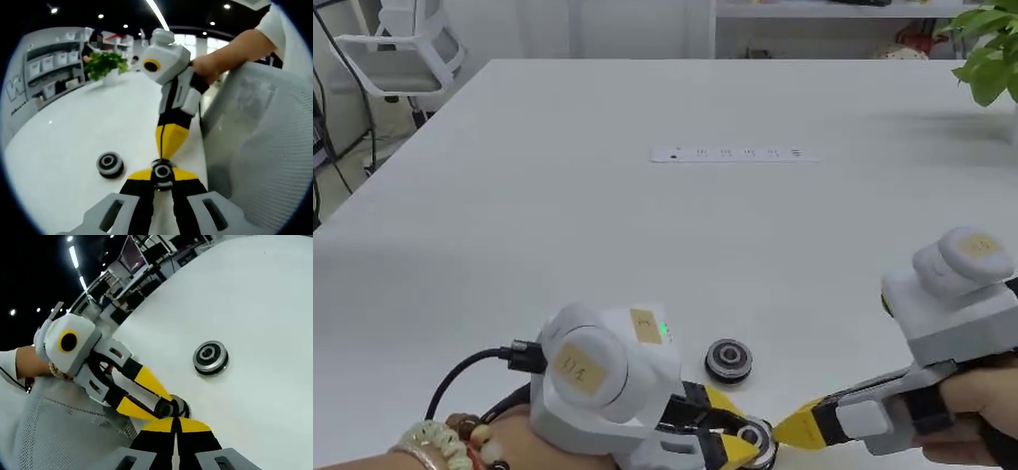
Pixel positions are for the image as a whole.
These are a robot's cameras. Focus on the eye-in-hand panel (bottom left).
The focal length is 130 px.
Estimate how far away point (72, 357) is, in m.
0.123
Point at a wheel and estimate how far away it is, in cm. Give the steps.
Location: (211, 356)
Endpoints: (195, 367), (225, 348)
Size in pixels = sqrt((225 - 195)^2 + (367 - 348)^2) = 36 px
True size: about 4.1 cm
Distance from the camera = focal length * true size / size in pixels = 130 * 4.1 / 36 = 14.8 cm
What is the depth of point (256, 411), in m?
0.099
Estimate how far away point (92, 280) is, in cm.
372.8
